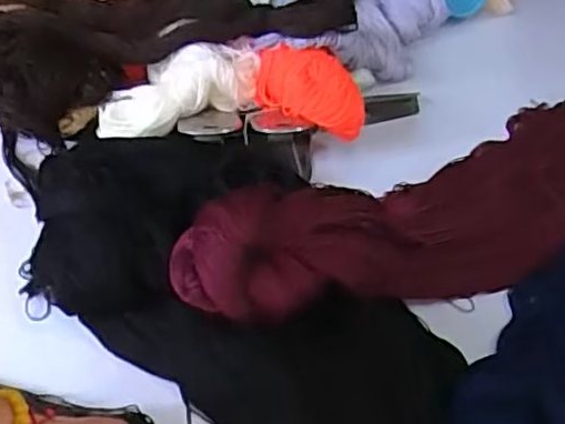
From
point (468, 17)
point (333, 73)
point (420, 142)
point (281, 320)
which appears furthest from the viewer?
point (468, 17)

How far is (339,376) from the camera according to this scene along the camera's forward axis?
50.5 cm

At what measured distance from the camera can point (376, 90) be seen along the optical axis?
2.206 ft

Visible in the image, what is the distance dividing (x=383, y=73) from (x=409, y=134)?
0.070m

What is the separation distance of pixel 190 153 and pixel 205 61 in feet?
0.280

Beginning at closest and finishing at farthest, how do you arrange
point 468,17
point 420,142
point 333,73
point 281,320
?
1. point 281,320
2. point 333,73
3. point 420,142
4. point 468,17

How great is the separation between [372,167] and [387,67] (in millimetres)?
121

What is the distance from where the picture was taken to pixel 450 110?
66.8cm

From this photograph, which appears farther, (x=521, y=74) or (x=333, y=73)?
(x=521, y=74)

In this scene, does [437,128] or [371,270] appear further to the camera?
[437,128]

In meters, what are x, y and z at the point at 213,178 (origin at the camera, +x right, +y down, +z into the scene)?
(-0.055, -0.027, 0.546)

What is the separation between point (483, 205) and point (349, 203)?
0.378ft

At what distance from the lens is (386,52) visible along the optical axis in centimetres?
66.7

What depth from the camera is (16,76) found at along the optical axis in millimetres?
571

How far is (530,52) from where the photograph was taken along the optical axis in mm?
716

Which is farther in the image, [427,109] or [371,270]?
[427,109]

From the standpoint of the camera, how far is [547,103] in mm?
671

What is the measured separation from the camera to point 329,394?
0.505 metres

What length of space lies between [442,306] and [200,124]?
0.865 feet

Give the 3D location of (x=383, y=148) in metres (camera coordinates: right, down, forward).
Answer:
(0.094, -0.059, 0.630)

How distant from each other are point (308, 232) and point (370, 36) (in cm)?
24.3

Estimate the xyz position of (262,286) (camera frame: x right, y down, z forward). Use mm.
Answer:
(-14, 54, 492)

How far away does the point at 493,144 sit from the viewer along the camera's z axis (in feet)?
2.095
